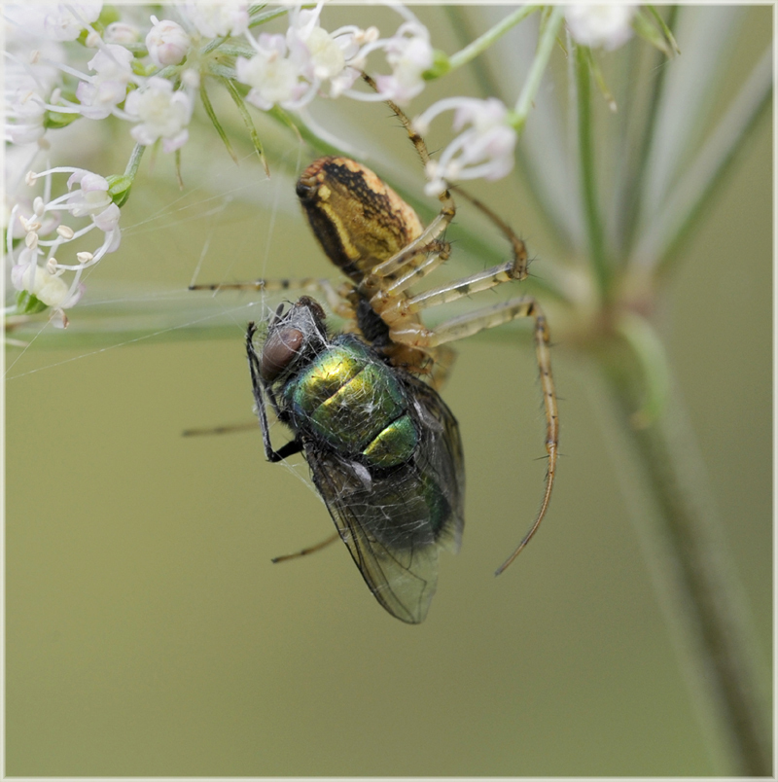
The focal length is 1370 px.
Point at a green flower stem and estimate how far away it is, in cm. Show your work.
Position in the image: (695, 575)
Endpoints: (622, 353), (757, 773)
Span in pixels = √((757 − 622)² + (773 − 353)²) = 441 px
Real span ≈ 1.5 cm
Depth = focal length × real span ÷ span in pixels = 1370 × 1.5 ÷ 441 = 4.7 cm
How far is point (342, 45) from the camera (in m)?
0.03
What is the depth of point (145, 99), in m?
0.03
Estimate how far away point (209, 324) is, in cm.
4.0
